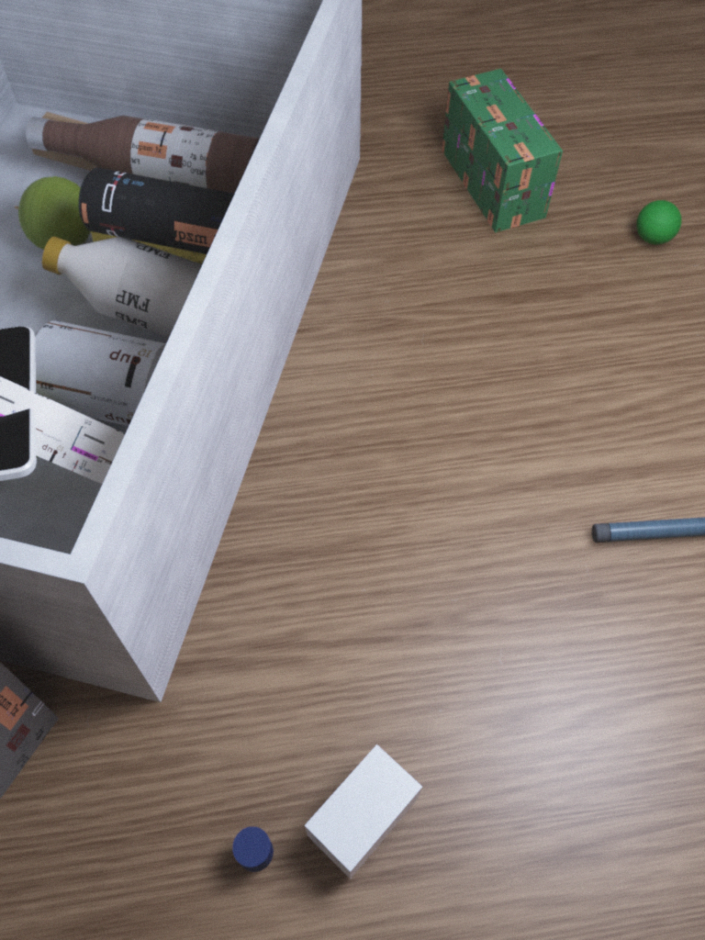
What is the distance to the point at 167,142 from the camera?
0.84m

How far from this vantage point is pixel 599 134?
0.97 metres

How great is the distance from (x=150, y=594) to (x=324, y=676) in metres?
0.16

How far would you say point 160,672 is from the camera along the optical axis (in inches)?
25.16

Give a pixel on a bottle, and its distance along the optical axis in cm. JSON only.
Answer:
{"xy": [151, 149], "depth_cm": 84.2}

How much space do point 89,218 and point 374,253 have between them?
0.28 m

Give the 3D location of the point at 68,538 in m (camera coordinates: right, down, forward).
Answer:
(-0.229, 0.055, 0.721)

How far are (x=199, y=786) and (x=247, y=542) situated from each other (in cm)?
19.0

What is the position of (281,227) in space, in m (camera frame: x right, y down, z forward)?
(-0.056, -0.189, 0.699)

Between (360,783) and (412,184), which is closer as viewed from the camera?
(360,783)

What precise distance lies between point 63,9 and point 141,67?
86 mm

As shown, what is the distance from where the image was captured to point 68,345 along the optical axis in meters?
0.73

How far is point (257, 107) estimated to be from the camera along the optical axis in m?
0.91

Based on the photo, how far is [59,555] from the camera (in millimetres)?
475

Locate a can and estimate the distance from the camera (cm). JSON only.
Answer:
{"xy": [151, 209], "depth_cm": 73.0}

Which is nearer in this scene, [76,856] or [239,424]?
[76,856]

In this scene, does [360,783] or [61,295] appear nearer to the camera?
[360,783]

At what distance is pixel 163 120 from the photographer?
0.96 m

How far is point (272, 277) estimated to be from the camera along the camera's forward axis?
70.5 cm
